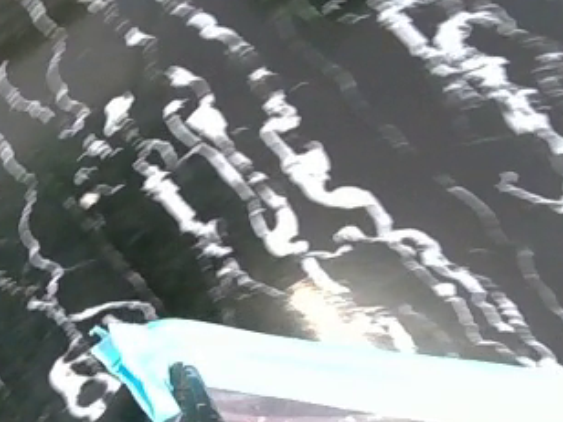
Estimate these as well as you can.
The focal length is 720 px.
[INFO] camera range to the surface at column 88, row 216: 0.345 m
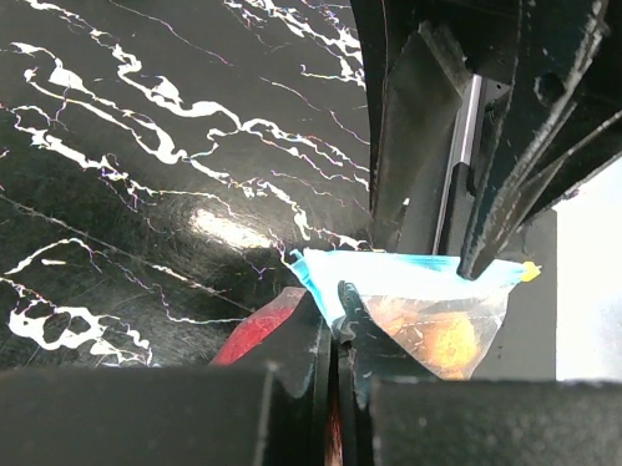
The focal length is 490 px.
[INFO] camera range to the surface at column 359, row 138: 0.400 m
